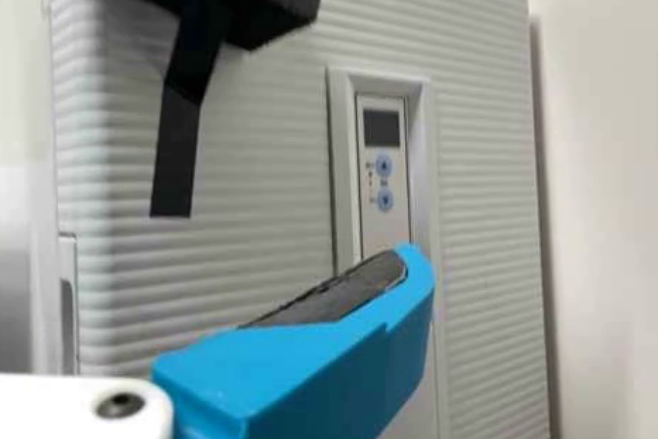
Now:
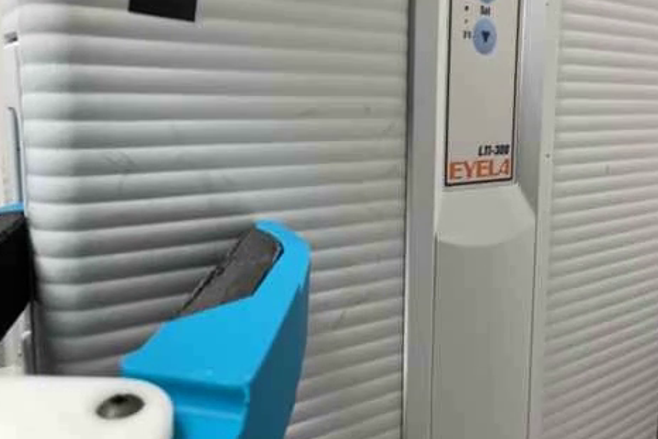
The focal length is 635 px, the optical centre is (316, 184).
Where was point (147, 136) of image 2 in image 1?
[160, 295]
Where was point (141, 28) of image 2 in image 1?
[157, 226]
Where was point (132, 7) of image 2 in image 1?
[151, 214]
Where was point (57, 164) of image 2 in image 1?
[101, 320]
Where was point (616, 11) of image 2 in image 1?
[479, 171]
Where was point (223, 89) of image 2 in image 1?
[209, 259]
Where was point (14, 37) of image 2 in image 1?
[72, 236]
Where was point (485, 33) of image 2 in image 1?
[385, 198]
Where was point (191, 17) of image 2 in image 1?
[188, 214]
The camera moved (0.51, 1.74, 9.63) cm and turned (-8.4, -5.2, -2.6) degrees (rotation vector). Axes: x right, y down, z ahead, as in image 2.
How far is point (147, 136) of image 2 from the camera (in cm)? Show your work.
Match in image 1: (160, 295)
Lens distortion: small
With the camera's turn undone = (160, 295) rotated by (8.4, 5.2, 2.6) degrees = (219, 194)
Shift in x = 219 - 147 = 72 px
Pixels from centre = 219 - 316 = -97 px
Depth = (focal length × move right - pixels from centre × move ahead) / shift = (635 × 0.51 - (-97) × 9.63) / 72 = (323.85 - (-934.11)) / 72 = 1257.96 / 72 = 17.5 cm
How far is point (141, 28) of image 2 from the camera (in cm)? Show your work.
Match in image 1: (157, 226)
Lens distortion: small
With the camera's turn undone = (157, 226) rotated by (8.4, 5.2, 2.6) degrees = (217, 127)
Shift in y = 127 - 28 = 99 px
Pixels from centre = 127 - 184 = -57 px
Depth = (focal length × move down - pixels from centre × move ahead) / shift = (635 × 1.74 - (-57) × 9.63) / 99 = (1104.9 - (-548.91)) / 99 = 1653.81 / 99 = 16.7 cm
